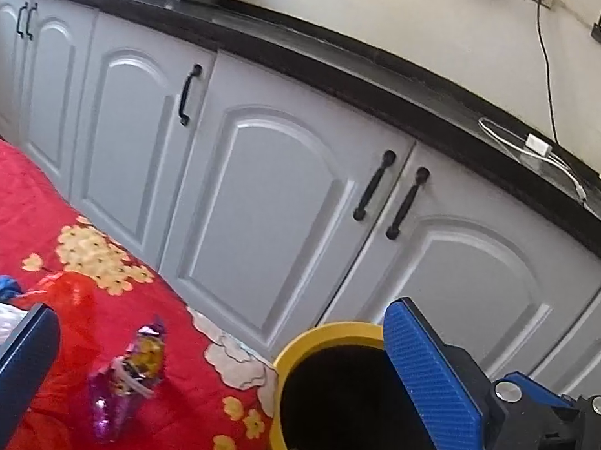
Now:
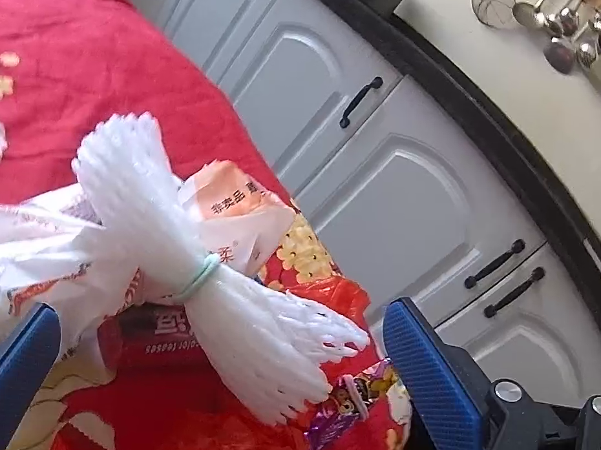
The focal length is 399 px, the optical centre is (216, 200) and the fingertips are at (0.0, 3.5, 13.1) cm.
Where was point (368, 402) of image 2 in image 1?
[139, 378]
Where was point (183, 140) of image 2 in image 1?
out of view
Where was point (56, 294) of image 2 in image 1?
out of view
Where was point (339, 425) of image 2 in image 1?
[124, 406]
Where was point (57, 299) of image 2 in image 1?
out of view
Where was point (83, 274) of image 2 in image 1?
out of view
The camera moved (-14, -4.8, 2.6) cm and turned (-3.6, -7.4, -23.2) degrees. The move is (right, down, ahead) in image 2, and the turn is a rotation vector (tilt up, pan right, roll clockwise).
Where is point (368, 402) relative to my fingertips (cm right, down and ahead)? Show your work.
Match in image 1: (139, 378)
Lens distortion: too large to triangulate
Estimated depth ≈ 19.9 cm
Right of the camera ≈ 8.9 cm
Down from the camera ≈ 11.8 cm
Offset = (right, down, depth) − fingertips = (8.9, 11.8, 19.9) − (0.0, 3.5, 13.1) = (8.9, 8.3, 6.8) cm
Between the fingers? no
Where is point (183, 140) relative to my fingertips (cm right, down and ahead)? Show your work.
Match in image 1: out of view, so can't triangulate
Estimated depth ≈ 33.7 cm
Right of the camera = (x − centre x) × depth ÷ focal length = (183 − 216) × 33.7 ÷ 399 = -2.8 cm
Down from the camera = (y − centre y) × depth ÷ focal length = (140 − 200) × 33.7 ÷ 399 = -5.1 cm
Offset = (right, down, depth) − fingertips = (-2.8, -5.1, 33.7) − (0.0, 3.5, 13.1) = (-2.8, -8.6, 20.6) cm
Between the fingers? no
